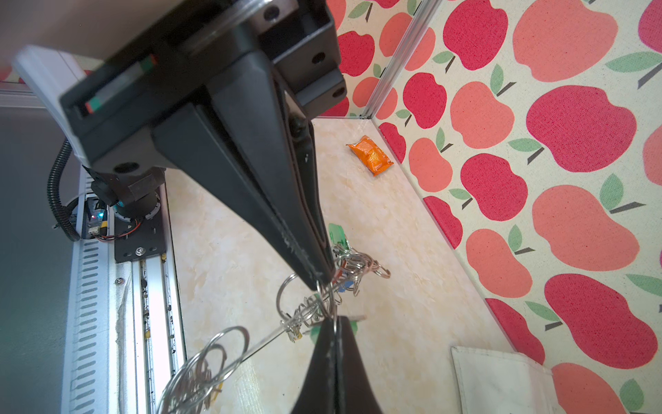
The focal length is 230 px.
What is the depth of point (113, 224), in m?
0.416
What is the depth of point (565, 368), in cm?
56.6
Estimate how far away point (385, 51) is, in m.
0.791
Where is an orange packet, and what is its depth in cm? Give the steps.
Position in the image: (366, 150)
Edges: (359, 141), (384, 170)
Size in the image = sqrt((384 - 359)**2 + (170 - 141)**2) = 38 px
Actual size ~ 12.0 cm
Depth = focal length * actual size / size in the image = 230 * 12.0 / 38 = 72.6 cm
